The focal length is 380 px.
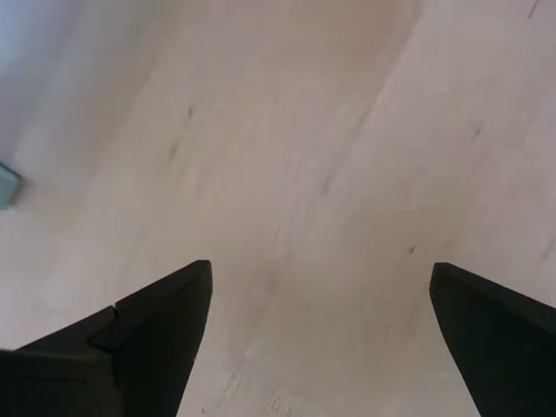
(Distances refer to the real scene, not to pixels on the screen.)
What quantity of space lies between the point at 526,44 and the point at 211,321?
0.502 feet

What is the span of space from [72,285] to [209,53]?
4.52 inches

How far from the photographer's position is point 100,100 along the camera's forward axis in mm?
166

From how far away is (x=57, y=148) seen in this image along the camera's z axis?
170 millimetres

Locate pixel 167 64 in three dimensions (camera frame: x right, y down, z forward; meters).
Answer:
(-0.047, -0.061, 0.160)

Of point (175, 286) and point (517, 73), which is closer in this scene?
point (175, 286)

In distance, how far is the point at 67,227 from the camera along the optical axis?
6.51 inches

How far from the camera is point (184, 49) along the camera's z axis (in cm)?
15.8

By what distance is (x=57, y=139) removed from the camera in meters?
0.170

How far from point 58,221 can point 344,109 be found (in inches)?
5.21

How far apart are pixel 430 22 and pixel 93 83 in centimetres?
14.2

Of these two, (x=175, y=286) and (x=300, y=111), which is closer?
(x=175, y=286)

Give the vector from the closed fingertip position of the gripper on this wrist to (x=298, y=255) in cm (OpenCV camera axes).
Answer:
(-0.4, -0.2, 3.2)

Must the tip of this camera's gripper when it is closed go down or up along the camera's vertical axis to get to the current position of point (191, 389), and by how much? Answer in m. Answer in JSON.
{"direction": "down", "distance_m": 0.052}

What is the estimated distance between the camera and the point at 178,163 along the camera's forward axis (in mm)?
155

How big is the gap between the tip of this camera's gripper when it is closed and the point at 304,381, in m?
0.053

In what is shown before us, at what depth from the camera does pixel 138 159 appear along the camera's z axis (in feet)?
0.524

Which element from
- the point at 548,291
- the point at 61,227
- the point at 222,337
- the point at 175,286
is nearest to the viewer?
the point at 175,286

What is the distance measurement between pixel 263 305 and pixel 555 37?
140 millimetres

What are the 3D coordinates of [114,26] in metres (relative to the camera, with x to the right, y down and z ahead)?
(-0.073, -0.081, 0.167)

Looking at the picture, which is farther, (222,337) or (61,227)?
(61,227)

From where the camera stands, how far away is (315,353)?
13.7cm

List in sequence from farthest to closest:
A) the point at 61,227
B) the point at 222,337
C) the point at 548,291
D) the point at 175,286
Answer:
the point at 61,227 → the point at 222,337 → the point at 548,291 → the point at 175,286

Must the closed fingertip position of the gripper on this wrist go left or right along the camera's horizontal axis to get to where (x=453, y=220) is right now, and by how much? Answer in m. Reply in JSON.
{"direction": "right", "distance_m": 0.049}

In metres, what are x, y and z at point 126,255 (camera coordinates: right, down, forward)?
(-0.063, 0.020, 0.158)

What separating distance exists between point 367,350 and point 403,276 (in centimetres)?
3.0

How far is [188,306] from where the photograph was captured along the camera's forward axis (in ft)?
0.290
